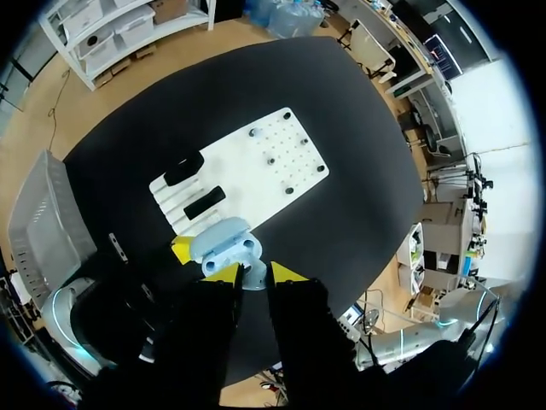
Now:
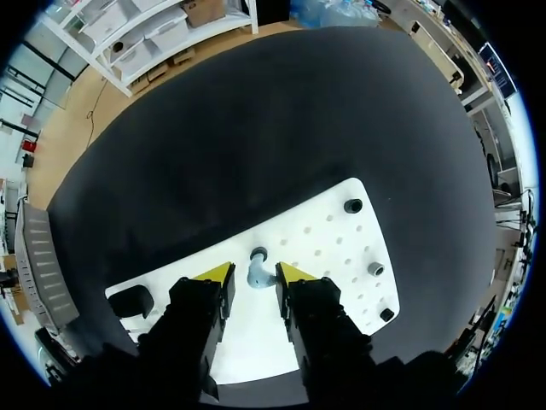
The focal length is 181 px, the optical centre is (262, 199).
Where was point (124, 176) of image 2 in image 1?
[174, 110]
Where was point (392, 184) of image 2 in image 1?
[307, 112]
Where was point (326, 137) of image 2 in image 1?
[275, 94]
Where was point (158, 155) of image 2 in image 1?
[198, 99]
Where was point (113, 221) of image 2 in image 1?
[165, 134]
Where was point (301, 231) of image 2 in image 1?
[269, 125]
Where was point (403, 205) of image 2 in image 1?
[315, 120]
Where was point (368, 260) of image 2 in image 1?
[301, 139]
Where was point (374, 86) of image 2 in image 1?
[299, 72]
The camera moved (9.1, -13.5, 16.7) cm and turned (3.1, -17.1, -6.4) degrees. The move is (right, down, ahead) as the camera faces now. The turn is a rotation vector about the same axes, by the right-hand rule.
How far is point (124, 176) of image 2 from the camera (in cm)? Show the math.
Same point in image 1: (174, 110)
Lens distortion: too large to triangulate
Depth ≈ 14.8 cm
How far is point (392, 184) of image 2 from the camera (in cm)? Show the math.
Same point in image 1: (307, 112)
Lens distortion: too large to triangulate
Depth ≈ 13.7 cm
